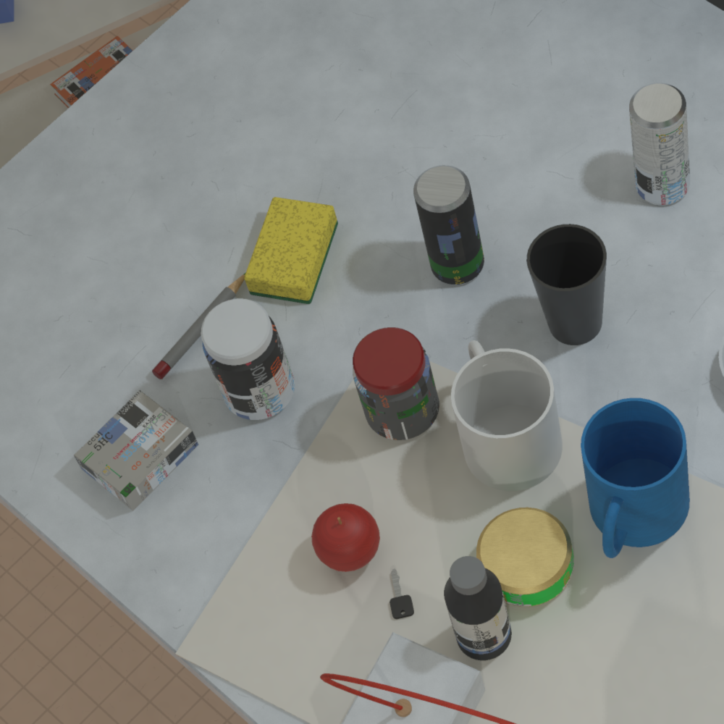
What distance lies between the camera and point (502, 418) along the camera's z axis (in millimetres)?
2056

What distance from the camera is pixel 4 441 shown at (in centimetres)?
213.6

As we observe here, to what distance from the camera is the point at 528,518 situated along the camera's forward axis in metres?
1.965

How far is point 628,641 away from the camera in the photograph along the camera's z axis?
6.329ft

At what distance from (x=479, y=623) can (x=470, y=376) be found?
0.241 meters

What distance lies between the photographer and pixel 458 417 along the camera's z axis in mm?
1951

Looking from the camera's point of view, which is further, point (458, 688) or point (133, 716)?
point (133, 716)

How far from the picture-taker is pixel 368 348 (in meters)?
2.006

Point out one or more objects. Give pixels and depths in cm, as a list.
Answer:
- can [527,555]: 194.7 cm
- marker [193,331]: 215.1 cm

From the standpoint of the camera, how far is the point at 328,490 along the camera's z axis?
2051 millimetres

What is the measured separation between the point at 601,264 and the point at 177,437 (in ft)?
1.401

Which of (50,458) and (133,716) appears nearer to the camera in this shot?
(50,458)

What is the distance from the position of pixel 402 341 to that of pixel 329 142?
335mm

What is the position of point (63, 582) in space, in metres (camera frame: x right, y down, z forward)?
(-0.403, 0.297, 2.977)

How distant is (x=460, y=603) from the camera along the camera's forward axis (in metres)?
1.857

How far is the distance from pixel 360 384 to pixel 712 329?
1.122 ft

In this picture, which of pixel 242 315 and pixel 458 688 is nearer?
pixel 458 688

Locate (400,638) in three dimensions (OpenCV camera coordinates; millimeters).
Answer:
(33, 239, 1912)
